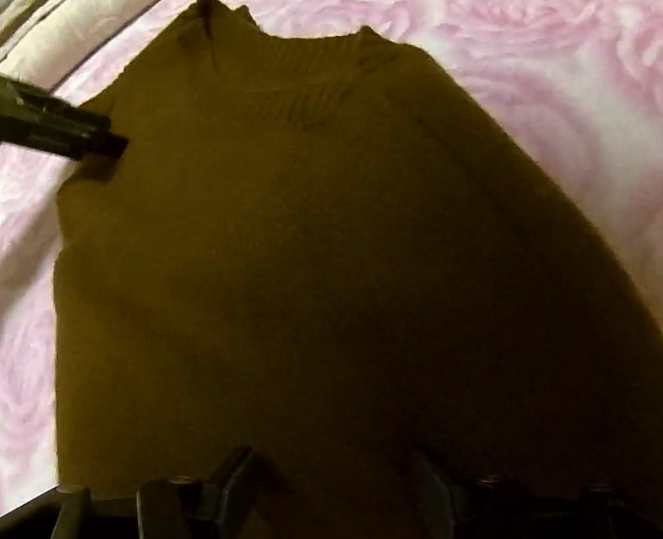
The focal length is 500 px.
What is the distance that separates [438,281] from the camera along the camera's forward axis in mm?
156

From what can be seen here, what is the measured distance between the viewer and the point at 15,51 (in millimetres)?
504

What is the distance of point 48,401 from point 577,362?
10.55 inches

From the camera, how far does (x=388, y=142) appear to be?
0.19 m

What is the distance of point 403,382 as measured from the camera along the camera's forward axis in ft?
0.48

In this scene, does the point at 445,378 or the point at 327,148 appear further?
the point at 327,148

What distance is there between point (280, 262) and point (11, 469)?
8.49 inches

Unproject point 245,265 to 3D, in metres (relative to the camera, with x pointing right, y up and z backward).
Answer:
(-0.032, 0.002, -0.189)

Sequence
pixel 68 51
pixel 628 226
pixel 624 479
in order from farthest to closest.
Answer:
pixel 68 51 → pixel 628 226 → pixel 624 479

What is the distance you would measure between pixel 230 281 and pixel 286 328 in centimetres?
3.4

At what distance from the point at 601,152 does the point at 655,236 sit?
4.6cm

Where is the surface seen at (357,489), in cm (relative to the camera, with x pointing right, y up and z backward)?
(0.8, -6.1, -13.1)

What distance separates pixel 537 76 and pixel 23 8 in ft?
1.99

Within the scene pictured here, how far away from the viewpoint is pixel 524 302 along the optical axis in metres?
0.14

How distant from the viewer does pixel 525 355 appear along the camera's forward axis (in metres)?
0.14

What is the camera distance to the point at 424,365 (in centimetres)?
14.6

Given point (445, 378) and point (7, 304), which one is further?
point (7, 304)

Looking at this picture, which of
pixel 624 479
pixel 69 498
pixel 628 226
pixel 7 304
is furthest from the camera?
pixel 7 304

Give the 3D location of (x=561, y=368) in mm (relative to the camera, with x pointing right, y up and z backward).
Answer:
(65, -26, -129)

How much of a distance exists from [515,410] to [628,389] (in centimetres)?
3.3

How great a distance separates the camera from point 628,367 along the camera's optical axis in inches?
4.72

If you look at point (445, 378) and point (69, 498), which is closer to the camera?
point (69, 498)

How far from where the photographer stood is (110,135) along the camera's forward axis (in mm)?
297
